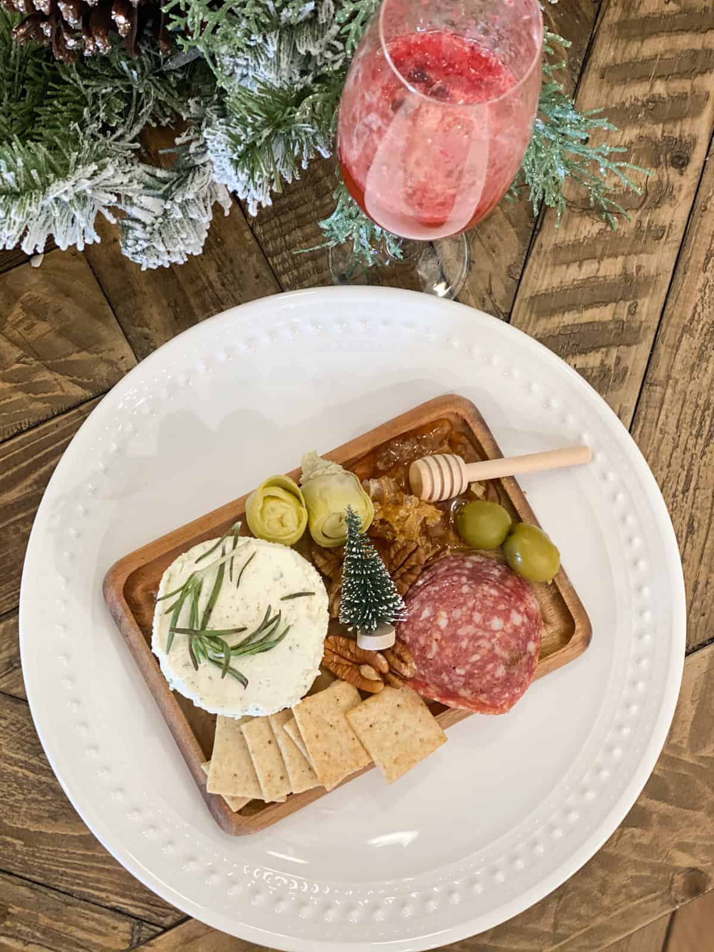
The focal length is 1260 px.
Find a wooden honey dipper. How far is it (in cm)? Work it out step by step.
Location: (463, 473)
Edge pixels: (409, 483), (590, 454)
Apparent span = sqrt((590 - 409)^2 + (483 - 454)^2) = 183 px
Real span ≈ 8.0 cm
Distance = focal length * real span / apparent span = 1260 * 8.0 / 183 = 55.1 cm
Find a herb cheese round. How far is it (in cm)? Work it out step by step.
Location: (249, 613)
Edge pixels: (218, 712), (271, 542)
Apparent span = sqrt((271 - 218)^2 + (712 - 542)^2) = 178 px
Real span ≈ 7.4 cm
Distance = focal length * real span / apparent span = 1260 * 7.4 / 178 = 52.4 cm
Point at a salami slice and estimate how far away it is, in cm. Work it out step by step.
Location: (473, 633)
Edge pixels: (458, 557), (487, 713)
Apparent span = sqrt((487 - 458)^2 + (713 - 557)^2) = 159 px
Real span ≈ 6.9 cm
Distance = focal length * real span / apparent span = 1260 * 6.9 / 159 = 54.7 cm
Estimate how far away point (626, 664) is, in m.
0.57
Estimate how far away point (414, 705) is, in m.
0.54
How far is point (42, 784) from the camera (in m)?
0.58
